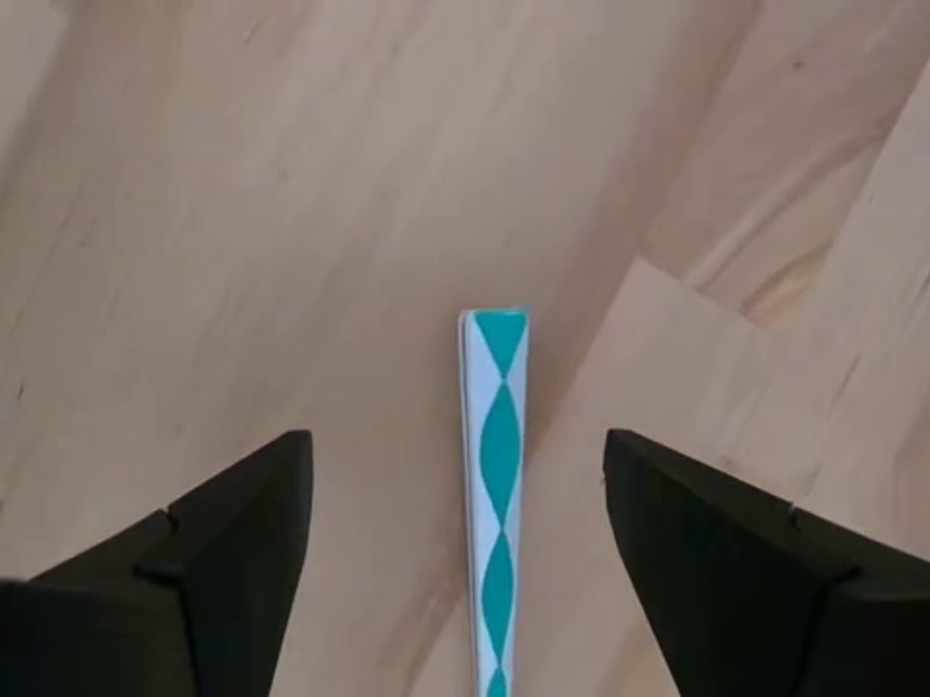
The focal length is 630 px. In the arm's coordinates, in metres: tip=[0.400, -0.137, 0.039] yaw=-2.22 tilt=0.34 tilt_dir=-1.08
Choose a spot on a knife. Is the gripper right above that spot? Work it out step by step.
Knife: pixel (495, 483)
Going straight down, the gripper lands at: (421, 427)
Gap right in the picture ≈ 0.016 m
Gap up in the picture ≈ -0.012 m
Picture right, in the arm's axes = (cos(yaw), sin(yaw)) = (cos(-2.22), sin(-2.22)) = (-0.605, -0.797)
Picture up, in the arm's axes = (-sin(yaw), cos(yaw)) = (0.797, -0.605)
Move = gap right * picture right + gap up * picture up = 0.016 * (-0.605, -0.797) + (-0.012) * (0.797, -0.605) = (-0.019, -0.005) m
Goal = tip + move = (0.400, -0.137) + (-0.019, -0.005) = (0.381, -0.142) m
Distance to move = sqrt((-0.019)^2 + (-0.005)^2) = 0.01965 m
Lined up (within 0.02 m)? 0.01965 < 0.02, so yes
